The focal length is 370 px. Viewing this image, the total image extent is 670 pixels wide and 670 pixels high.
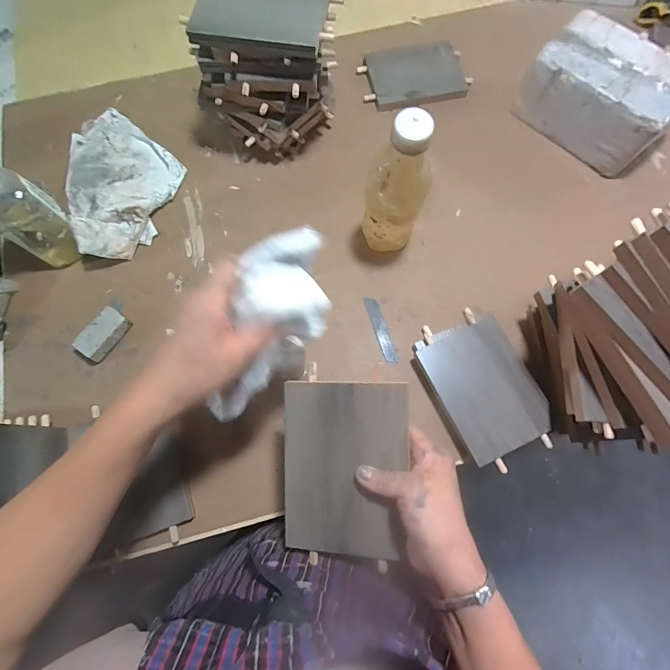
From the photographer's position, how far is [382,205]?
43.1 cm

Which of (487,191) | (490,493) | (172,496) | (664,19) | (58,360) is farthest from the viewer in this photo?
(490,493)

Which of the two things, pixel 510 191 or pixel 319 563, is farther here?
pixel 510 191

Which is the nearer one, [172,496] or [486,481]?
[172,496]

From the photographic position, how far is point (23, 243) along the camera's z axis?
498 millimetres

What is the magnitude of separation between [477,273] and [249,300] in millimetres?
369

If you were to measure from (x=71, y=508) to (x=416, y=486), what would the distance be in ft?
0.814

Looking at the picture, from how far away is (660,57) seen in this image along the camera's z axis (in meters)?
0.508

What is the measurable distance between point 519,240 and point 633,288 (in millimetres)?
254

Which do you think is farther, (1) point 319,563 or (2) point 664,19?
(2) point 664,19

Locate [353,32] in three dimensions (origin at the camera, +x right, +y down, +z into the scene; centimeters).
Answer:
(3.3, -55.2, 67.1)

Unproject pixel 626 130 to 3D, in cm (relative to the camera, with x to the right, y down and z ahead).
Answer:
(40.4, -28.4, 51.1)

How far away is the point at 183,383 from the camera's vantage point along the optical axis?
0.278m

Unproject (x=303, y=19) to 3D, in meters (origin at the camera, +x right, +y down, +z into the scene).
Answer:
(-0.037, -0.377, 0.440)

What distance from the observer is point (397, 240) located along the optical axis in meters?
0.516

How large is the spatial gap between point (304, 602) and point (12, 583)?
0.200 meters

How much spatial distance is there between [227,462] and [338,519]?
190 mm

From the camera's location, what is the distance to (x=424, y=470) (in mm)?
308

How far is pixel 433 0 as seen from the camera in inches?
27.67

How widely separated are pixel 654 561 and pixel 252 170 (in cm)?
157.8

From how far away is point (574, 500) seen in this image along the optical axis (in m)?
1.195

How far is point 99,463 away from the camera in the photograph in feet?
0.854

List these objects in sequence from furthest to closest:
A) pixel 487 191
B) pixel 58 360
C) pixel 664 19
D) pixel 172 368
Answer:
1. pixel 664 19
2. pixel 487 191
3. pixel 58 360
4. pixel 172 368
